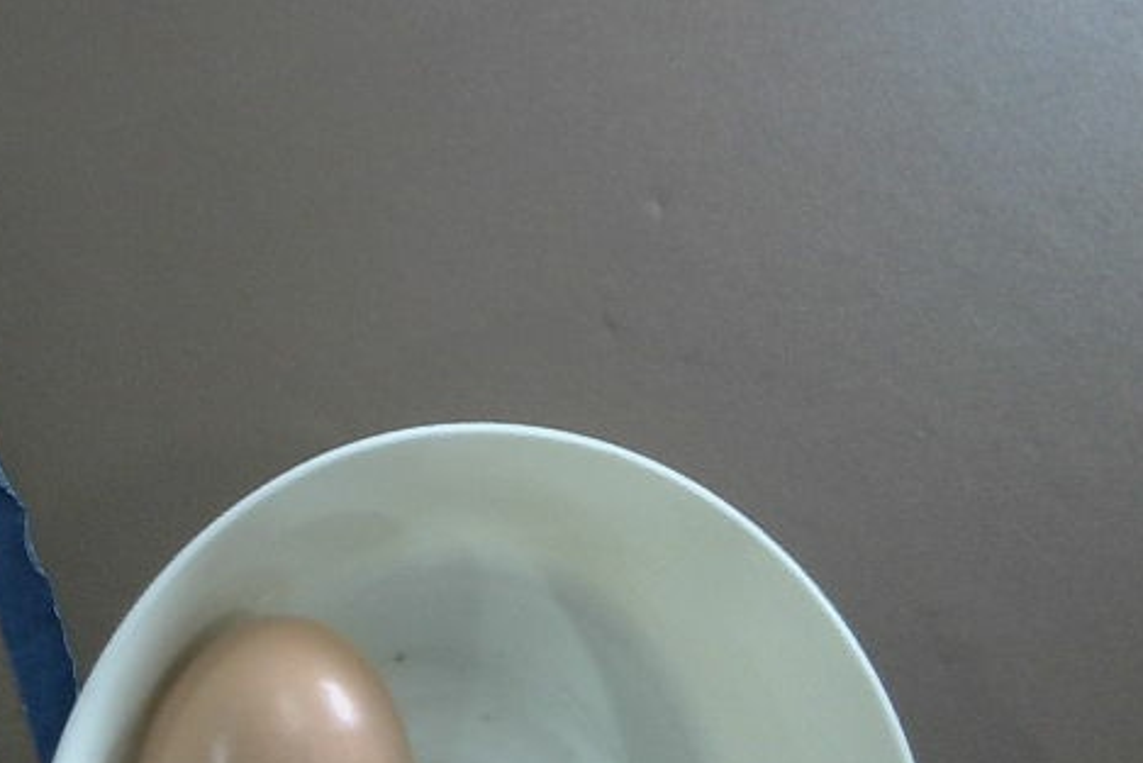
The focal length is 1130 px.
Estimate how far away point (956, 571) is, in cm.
21.8
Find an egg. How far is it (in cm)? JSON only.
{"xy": [266, 759], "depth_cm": 15.7}
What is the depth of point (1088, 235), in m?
0.25
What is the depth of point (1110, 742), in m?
0.21
